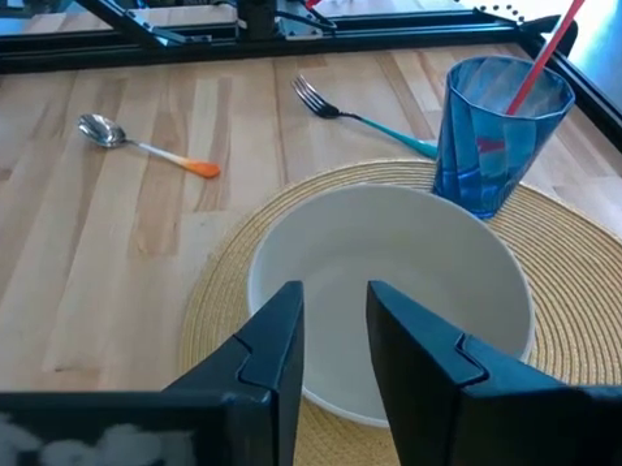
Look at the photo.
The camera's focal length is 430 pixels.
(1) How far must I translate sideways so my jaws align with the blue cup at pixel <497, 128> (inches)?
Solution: Something like 4.9 in to the right.
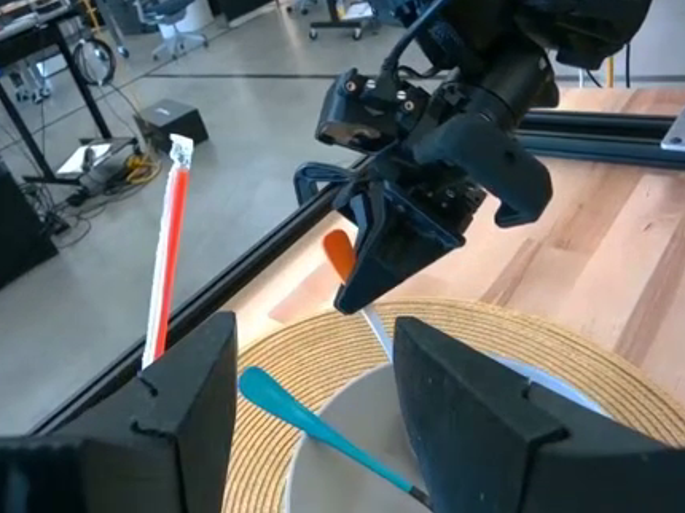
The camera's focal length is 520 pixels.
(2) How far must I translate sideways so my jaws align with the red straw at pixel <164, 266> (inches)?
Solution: Something like 2.3 in to the left.
